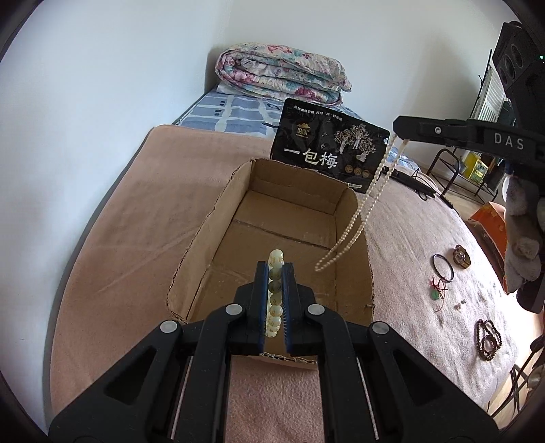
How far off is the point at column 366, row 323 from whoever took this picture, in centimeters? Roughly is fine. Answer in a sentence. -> Relative to the camera, the point at column 366, row 323 sits at a depth of 16 centimeters.
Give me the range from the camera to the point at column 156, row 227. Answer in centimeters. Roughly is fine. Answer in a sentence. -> The camera is separated from the point at column 156, row 227 by 25 centimeters.
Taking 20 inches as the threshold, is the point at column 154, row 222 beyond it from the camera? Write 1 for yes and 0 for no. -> 0
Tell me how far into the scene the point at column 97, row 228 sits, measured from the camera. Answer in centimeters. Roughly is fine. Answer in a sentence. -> The range from the camera to the point at column 97, row 228 is 22 centimeters.
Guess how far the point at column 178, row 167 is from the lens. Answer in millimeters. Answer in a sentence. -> Looking through the camera, the point at column 178, row 167 is about 360 millimeters away.
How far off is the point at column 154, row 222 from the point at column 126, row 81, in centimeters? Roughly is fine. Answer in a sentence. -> The point at column 154, row 222 lies at a distance from the point at column 126, row 81 of about 27 centimeters.
